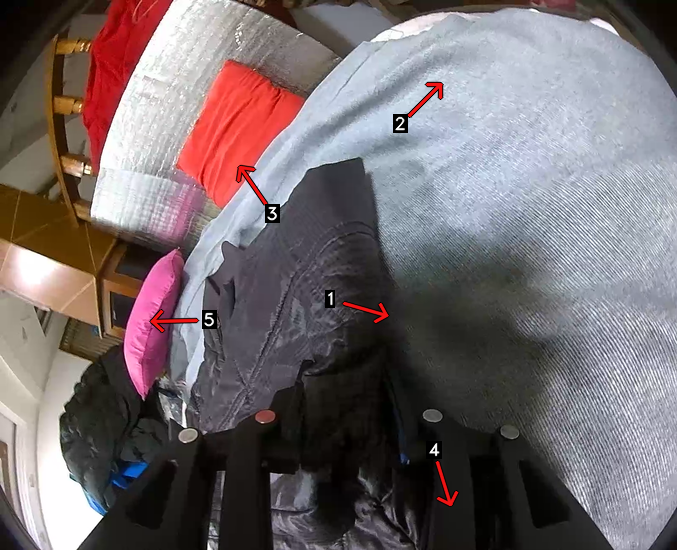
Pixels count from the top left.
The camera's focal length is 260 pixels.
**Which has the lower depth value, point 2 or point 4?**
point 4

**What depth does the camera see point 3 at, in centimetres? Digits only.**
57.3

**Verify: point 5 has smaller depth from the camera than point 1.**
No

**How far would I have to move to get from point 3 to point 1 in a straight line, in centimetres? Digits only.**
62.4

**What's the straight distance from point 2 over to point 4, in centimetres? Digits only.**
23.1

